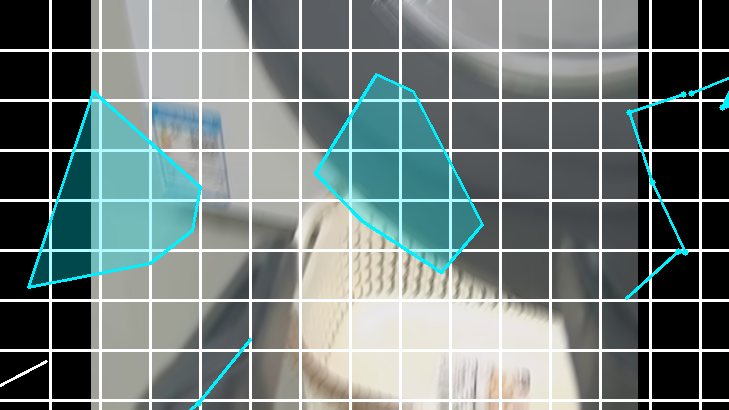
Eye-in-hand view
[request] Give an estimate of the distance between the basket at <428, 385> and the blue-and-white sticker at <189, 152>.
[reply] 29.3 cm or so.
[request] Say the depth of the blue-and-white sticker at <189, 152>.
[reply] It's roughly 61.8 cm from the lens.
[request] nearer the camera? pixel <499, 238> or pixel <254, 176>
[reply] I'd say pixel <499, 238>.
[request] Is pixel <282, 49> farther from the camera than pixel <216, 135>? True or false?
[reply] False
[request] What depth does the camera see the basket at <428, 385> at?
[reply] 55.8 cm.
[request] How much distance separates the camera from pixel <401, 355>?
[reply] Somewhere near 58.0 cm.
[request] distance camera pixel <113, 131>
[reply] 78.9 cm, roughly.
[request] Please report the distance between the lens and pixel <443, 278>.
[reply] Roughly 60.1 cm from the viewpoint.
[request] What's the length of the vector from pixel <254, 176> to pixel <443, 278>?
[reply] Around 19.4 cm.
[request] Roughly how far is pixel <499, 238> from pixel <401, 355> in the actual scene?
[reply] Close to 28.5 cm.
